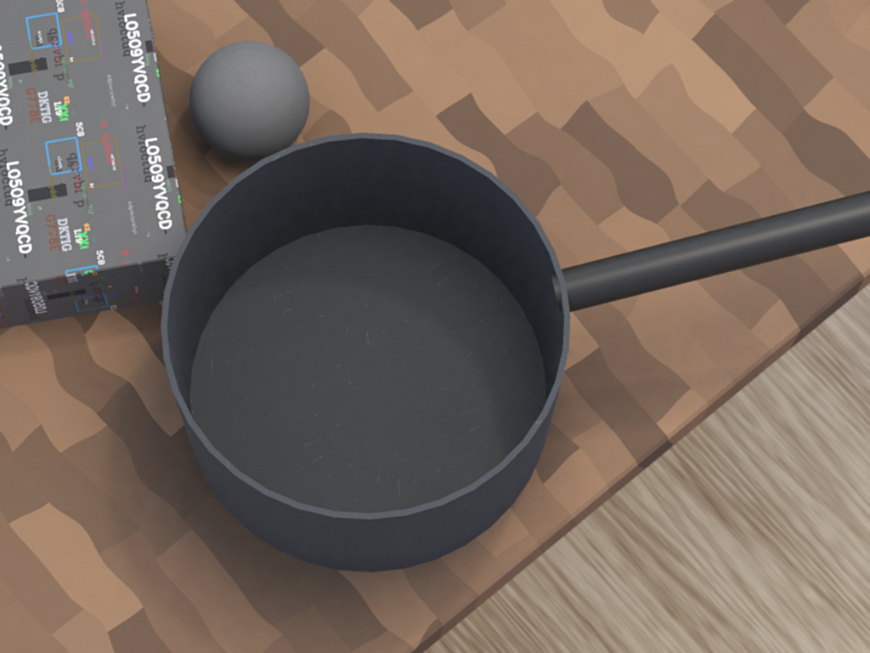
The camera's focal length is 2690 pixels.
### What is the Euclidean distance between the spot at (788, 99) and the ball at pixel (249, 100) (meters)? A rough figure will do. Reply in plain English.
Straight line: 0.3 m.

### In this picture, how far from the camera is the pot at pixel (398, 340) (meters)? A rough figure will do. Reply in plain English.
Close to 1.4 m.

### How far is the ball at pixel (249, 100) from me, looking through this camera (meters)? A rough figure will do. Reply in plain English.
It's 1.4 m away.

